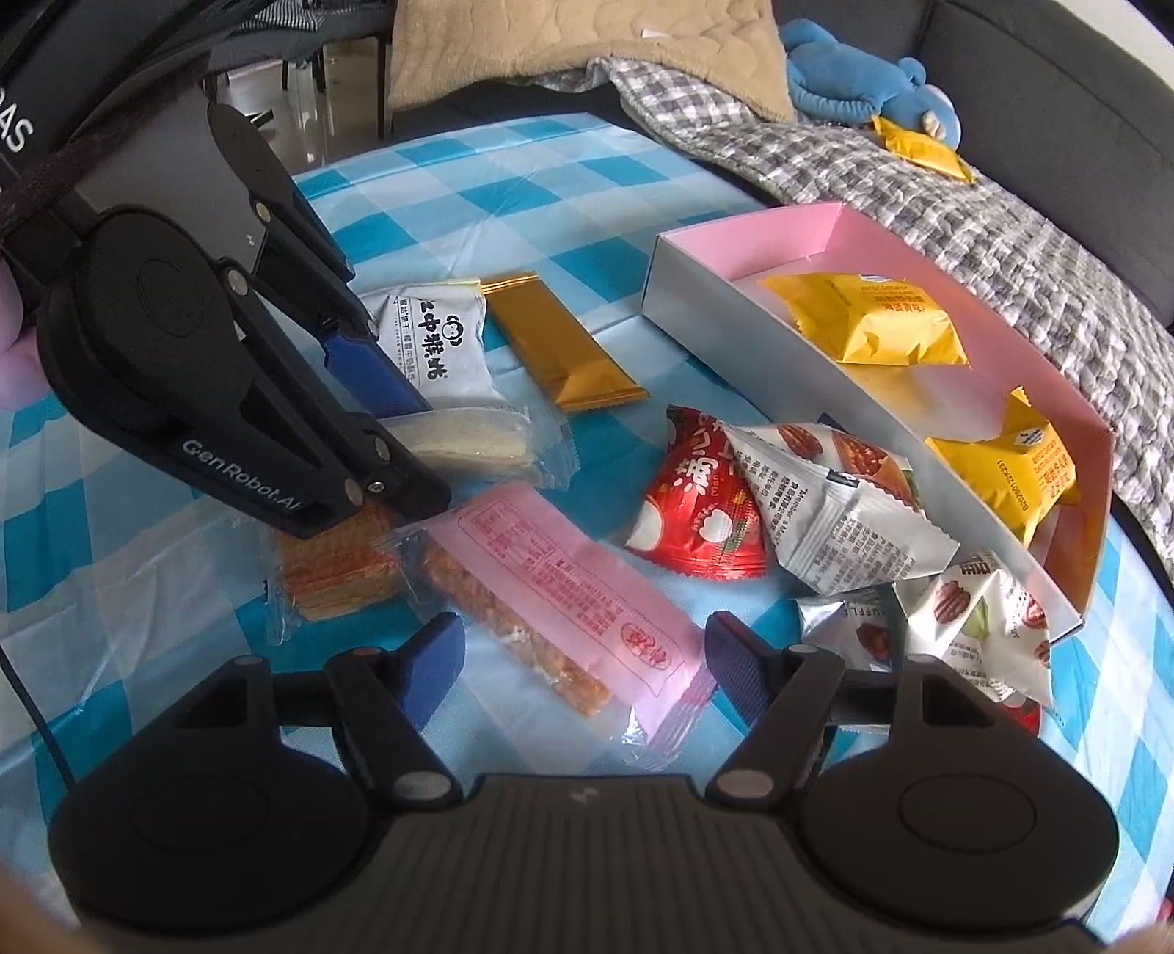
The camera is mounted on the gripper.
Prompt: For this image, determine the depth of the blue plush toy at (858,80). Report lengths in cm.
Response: 47.8 cm

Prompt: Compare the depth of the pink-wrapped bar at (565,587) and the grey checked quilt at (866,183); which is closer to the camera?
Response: the pink-wrapped bar

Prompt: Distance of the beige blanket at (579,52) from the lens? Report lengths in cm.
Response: 45.1 cm

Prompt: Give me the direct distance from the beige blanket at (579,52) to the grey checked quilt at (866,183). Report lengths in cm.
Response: 34.4 cm

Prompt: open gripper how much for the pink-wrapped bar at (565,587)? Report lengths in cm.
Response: 3.7 cm

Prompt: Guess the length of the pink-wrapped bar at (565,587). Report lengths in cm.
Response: 8.4 cm

